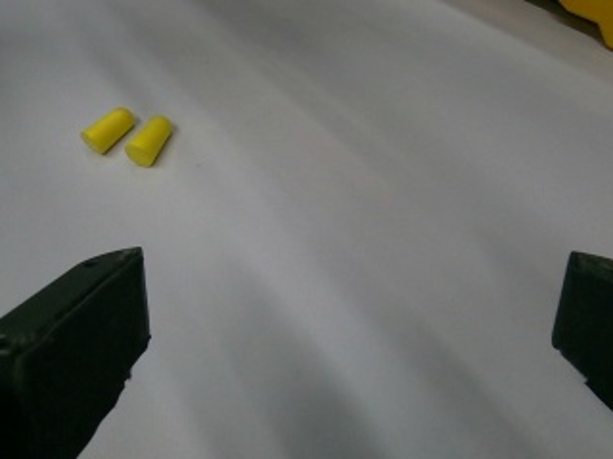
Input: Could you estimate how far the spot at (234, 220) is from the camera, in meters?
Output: 0.165
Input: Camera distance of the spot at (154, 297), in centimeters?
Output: 15.2
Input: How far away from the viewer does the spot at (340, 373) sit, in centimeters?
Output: 12.9
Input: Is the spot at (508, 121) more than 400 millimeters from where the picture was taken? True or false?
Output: false
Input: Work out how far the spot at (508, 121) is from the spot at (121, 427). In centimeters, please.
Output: 18.4
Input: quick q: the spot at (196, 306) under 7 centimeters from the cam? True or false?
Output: false
